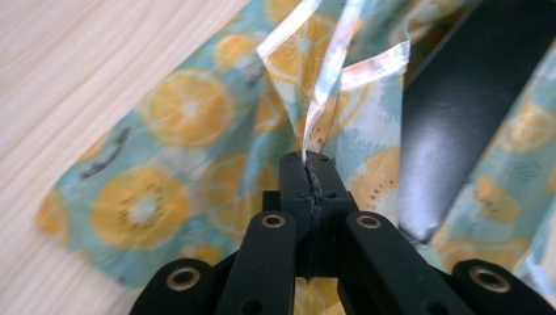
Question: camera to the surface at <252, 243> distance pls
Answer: roughly 2.5 inches

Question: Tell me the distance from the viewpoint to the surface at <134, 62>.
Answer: roughly 7.7 inches

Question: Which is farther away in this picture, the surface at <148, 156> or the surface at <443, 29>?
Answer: the surface at <443, 29>

